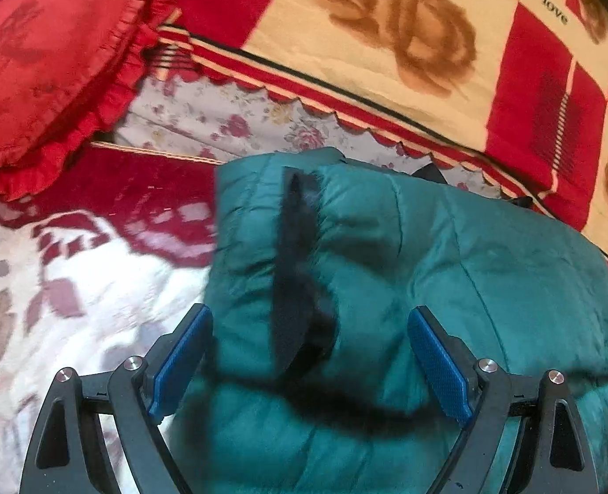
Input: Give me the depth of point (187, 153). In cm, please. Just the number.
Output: 27.3
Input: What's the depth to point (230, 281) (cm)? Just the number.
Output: 13.5
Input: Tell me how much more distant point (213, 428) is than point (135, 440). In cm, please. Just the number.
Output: 5.1
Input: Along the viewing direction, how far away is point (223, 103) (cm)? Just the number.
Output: 24.6
